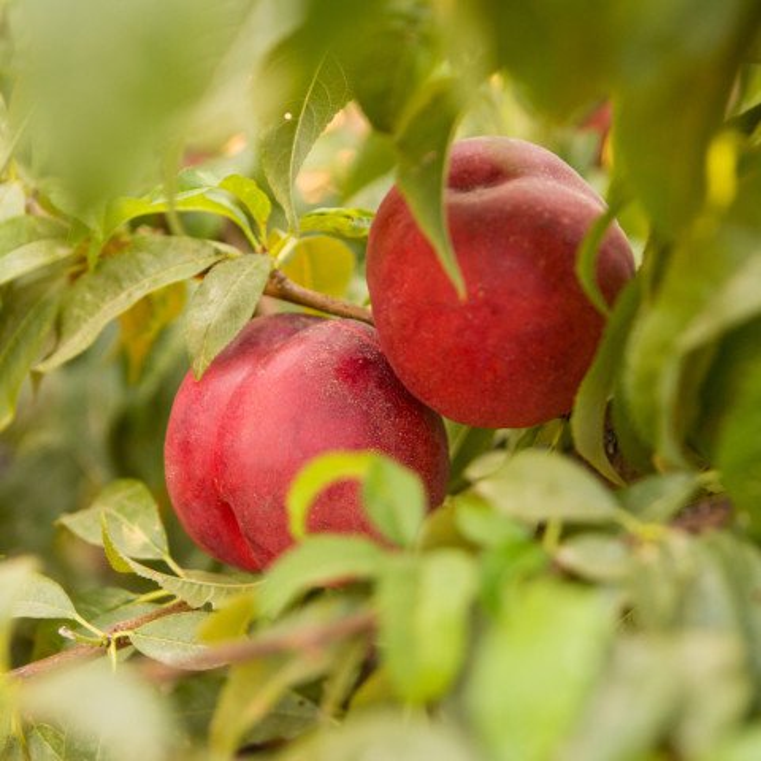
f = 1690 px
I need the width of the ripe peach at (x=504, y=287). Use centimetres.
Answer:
7.4 centimetres
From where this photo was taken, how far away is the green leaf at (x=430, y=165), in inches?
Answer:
It's about 14.8 inches away.
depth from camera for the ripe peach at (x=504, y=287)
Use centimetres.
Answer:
Roughly 42.9 centimetres from the viewpoint.
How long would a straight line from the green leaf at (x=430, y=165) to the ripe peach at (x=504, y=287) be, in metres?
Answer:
roughly 0.062 metres
